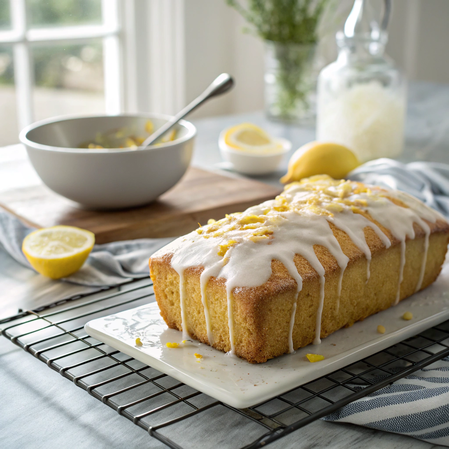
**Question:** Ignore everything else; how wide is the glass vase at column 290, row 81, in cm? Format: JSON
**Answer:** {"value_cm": 7.5}

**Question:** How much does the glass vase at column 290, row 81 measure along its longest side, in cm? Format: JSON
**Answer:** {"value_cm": 11.7}

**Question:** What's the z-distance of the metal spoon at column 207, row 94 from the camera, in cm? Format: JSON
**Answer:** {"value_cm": 103.5}

